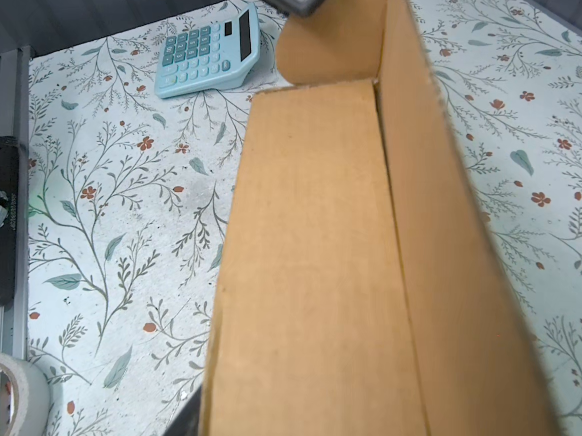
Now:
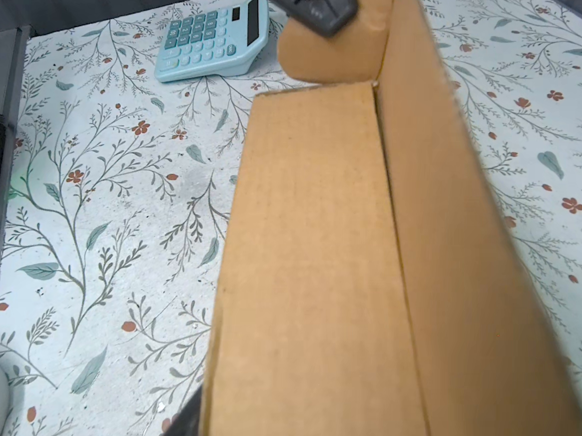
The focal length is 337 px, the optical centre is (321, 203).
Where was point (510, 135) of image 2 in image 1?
[486, 136]
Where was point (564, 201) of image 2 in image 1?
[533, 196]
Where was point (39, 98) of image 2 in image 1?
[46, 119]
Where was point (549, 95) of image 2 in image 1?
[522, 95]
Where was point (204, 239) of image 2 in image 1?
[212, 246]
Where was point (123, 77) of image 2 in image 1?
[125, 95]
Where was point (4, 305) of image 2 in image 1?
[36, 314]
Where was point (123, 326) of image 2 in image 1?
[144, 327]
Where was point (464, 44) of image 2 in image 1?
[444, 48]
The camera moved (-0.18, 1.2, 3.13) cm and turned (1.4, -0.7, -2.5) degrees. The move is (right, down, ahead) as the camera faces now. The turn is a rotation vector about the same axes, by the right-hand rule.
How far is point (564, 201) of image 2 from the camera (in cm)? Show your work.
Same point in image 1: (533, 196)
Lens distortion: small
Corrected for the turn = (533, 196) rotated by (-1.4, 0.7, 2.5) degrees = (539, 214)
Disparity in x = 539 - 564 = -25 px
Pixels from centre = 539 - 321 = 218 px
Depth = (focal length · move right - pixels from centre · move ahead) / disparity = (337 · (-0.18) - 218 · 3.13) / (-25) = (-60.66 - 682.34) / (-25) = -743 / (-25) = 29.7 cm
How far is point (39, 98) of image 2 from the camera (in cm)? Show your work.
Same point in image 1: (46, 119)
Lens distortion: small, but non-square pixels can throw off triangulation
Depth ≈ 40.0 cm
